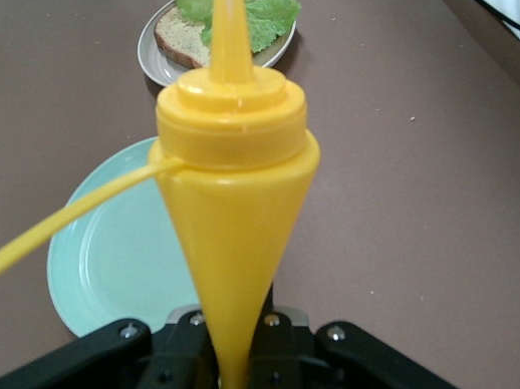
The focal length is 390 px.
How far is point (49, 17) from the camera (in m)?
0.600
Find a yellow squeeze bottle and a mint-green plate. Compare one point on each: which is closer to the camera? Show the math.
Yellow squeeze bottle: at (231, 118), depth ≈ 9.5 cm
Mint-green plate: at (116, 265), depth ≈ 33.9 cm
Depths: 9.5 < 33.9
Answer: yellow squeeze bottle
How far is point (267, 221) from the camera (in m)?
0.101
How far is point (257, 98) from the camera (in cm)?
9.8
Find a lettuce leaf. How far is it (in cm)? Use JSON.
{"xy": [273, 14], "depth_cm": 44.9}
